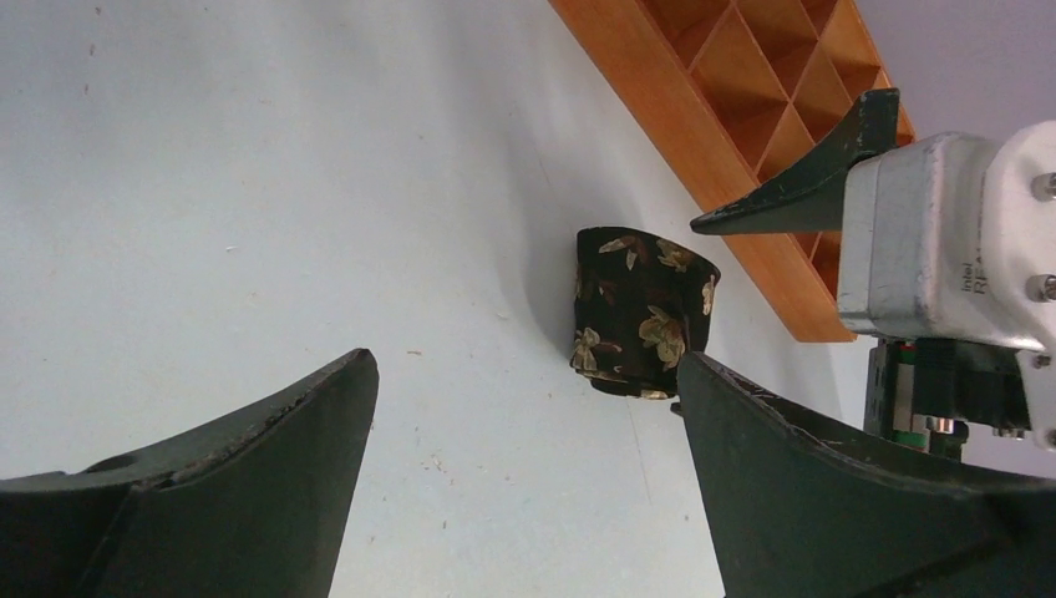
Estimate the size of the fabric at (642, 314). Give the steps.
Actual size ≈ 8.2 cm
Endpoints: (634, 395), (651, 234)
Size in pixels = √((651 - 634)² + (395 - 234)²) = 162 px
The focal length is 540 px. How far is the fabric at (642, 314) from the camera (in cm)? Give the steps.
Distance = focal length × actual size / size in pixels = 540 × 8.2 / 162 = 27.3 cm
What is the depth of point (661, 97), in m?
0.338
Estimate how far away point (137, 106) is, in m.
0.200
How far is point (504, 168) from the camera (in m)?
0.296
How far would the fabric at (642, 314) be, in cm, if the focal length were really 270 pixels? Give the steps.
Distance = focal length × actual size / size in pixels = 270 × 8.2 / 162 = 13.7 cm
